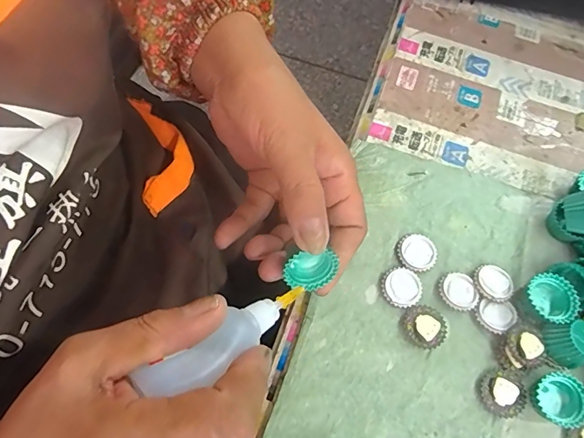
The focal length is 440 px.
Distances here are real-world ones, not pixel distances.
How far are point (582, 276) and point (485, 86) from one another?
179 mm

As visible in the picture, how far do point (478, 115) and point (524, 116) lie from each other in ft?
0.130

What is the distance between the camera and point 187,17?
0.912ft

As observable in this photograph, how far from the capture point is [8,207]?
233 mm

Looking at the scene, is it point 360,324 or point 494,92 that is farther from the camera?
point 494,92

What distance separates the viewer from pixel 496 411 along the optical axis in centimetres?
27.8

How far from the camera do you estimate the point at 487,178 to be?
1.140ft

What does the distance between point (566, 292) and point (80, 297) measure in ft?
1.070

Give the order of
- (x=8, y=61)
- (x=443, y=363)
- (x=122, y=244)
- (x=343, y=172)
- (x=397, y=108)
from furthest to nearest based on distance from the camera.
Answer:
(x=397, y=108) > (x=122, y=244) > (x=443, y=363) > (x=343, y=172) > (x=8, y=61)

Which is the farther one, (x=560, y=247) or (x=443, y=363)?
(x=560, y=247)

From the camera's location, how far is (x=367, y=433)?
0.271m

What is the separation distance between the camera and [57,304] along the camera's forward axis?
275 mm

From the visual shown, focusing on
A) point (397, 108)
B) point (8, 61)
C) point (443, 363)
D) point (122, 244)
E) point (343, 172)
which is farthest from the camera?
point (397, 108)

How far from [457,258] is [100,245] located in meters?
0.257

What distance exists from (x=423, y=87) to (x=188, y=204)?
0.223m

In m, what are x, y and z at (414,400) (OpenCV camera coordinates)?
(0.079, 0.116, 0.281)

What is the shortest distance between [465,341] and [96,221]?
26.6cm

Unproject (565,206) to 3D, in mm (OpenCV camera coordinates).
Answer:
(196, -9, 319)

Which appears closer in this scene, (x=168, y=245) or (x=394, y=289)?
(x=394, y=289)

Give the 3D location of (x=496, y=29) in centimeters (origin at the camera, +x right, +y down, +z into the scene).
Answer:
(18.8, -17.4, 41.1)

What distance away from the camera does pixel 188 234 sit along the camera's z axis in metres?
0.366

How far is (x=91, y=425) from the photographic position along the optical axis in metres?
0.162

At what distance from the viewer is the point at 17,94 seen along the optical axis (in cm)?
21.0
